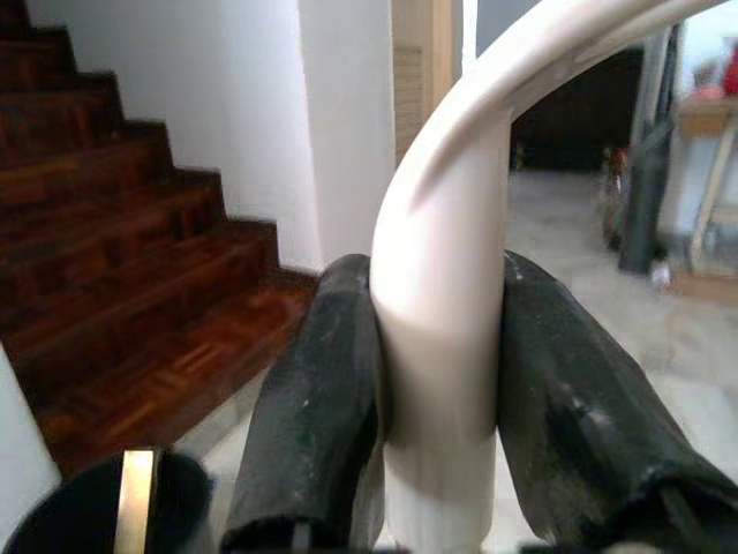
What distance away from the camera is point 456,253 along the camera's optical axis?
6.4cm

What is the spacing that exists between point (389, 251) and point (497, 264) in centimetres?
1.6

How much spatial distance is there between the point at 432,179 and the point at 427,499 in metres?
0.055

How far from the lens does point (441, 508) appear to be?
8.2cm

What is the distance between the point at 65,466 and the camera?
868 mm

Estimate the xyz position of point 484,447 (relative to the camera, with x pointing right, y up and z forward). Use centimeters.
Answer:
(2.0, -3.0, 8.0)

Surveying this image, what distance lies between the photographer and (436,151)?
0.199 ft

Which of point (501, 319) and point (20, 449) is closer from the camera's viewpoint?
point (501, 319)

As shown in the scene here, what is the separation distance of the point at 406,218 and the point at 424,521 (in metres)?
0.055

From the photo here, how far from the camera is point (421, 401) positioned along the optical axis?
0.072 meters

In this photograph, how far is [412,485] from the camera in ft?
0.262

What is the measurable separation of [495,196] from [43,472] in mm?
1021

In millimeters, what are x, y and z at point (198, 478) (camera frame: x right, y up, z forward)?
(-288, -349, 778)

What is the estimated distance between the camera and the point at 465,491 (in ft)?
0.266

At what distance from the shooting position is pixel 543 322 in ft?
0.211

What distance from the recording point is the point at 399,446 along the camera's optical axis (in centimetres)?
7.7

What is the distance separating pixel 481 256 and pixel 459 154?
0.014 metres

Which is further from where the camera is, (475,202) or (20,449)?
(20,449)

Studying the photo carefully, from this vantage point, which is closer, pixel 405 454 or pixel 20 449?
pixel 405 454

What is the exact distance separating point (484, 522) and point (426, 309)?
54 millimetres

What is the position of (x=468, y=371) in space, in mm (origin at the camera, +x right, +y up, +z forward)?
(15, -15, 70)
